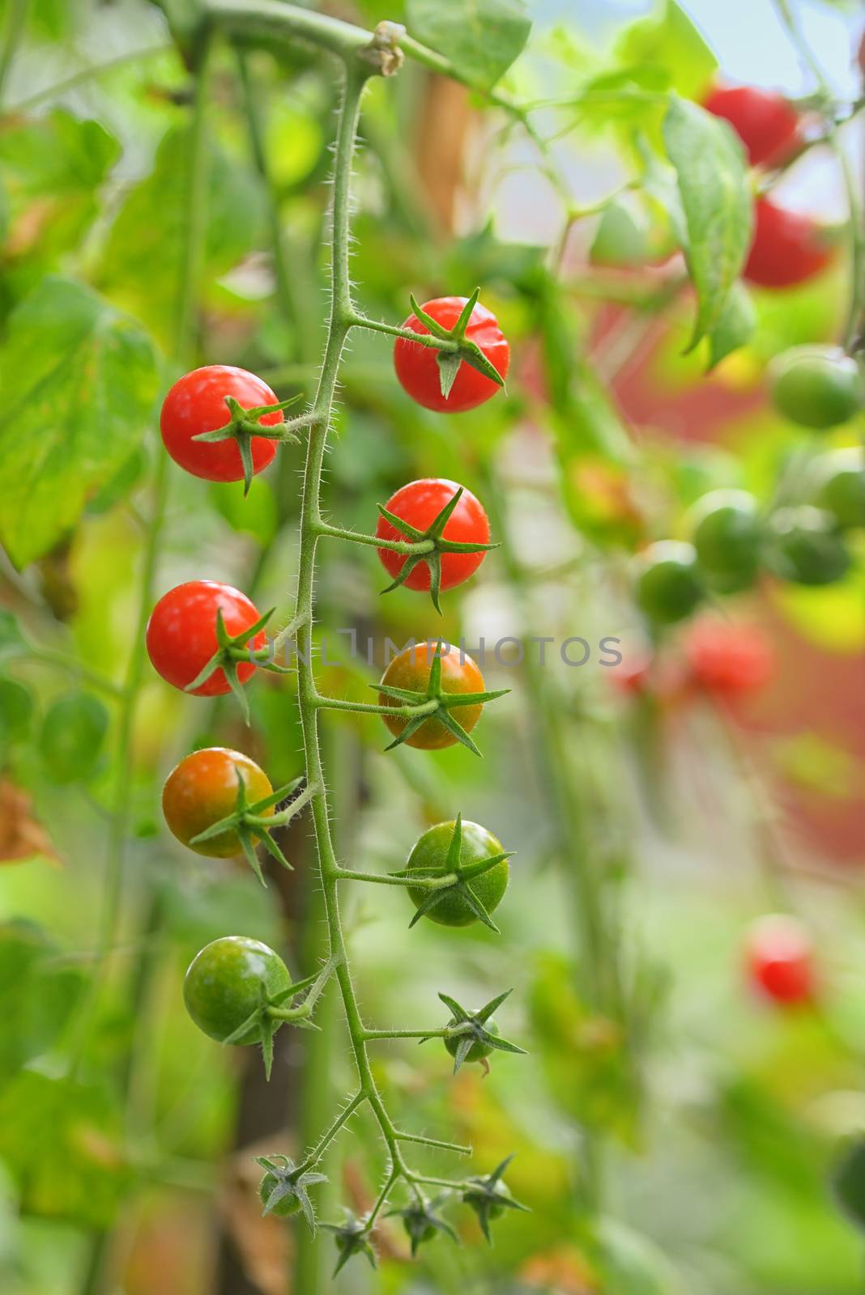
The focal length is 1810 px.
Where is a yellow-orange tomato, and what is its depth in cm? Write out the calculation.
Position in the image: (419, 680)
Opposite edges: (430, 644), (436, 750)
Apparent span = sqrt((436 - 430)**2 + (750 - 644)**2) = 106 px
True span ~ 2.2 cm
Depth = focal length * true span / apparent span = 1810 * 2.2 / 106 = 37.6 cm
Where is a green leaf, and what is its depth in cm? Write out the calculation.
Position in the image: (709, 206)
Opposite edges: (696, 105), (717, 323)
Apparent span = sqrt((717 - 696)**2 + (323 - 105)**2) = 219 px
True span ~ 5.3 cm
Depth = focal length * true span / apparent span = 1810 * 5.3 / 219 = 43.8 cm
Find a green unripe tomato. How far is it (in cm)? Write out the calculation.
Position in the image: (467, 855)
Opposite edges: (447, 822), (470, 925)
Apparent span = sqrt((470 - 447)**2 + (925 - 822)**2) = 106 px
True span ~ 2.2 cm
Depth = focal length * true span / apparent span = 1810 * 2.2 / 106 = 37.6 cm
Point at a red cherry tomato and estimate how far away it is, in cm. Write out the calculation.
Position in the image: (211, 416)
Opposite edges: (209, 481), (222, 364)
Apparent span = sqrt((222 - 209)**2 + (481 - 364)**2) = 118 px
True span ~ 2.4 cm
Depth = focal length * true span / apparent span = 1810 * 2.4 / 118 = 36.8 cm
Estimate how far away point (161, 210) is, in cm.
57.2
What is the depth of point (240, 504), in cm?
49.0
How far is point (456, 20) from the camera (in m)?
0.45
